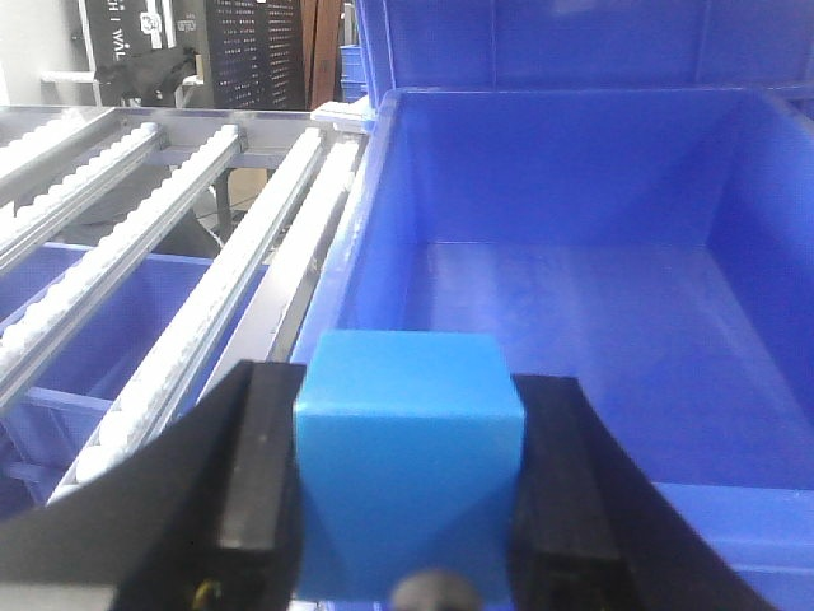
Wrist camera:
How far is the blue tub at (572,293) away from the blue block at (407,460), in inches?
Between the blue tub at (572,293) and the blue block at (407,460), the distance is 21.0 in.
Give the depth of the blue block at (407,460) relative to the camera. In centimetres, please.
The camera is separated from the blue block at (407,460) by 8.9 cm.
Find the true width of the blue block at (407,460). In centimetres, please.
The span of the blue block at (407,460) from edge to edge is 3.1 cm.
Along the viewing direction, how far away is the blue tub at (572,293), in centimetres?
From the viewpoint of this photo, the blue tub at (572,293) is 59.5 cm away.
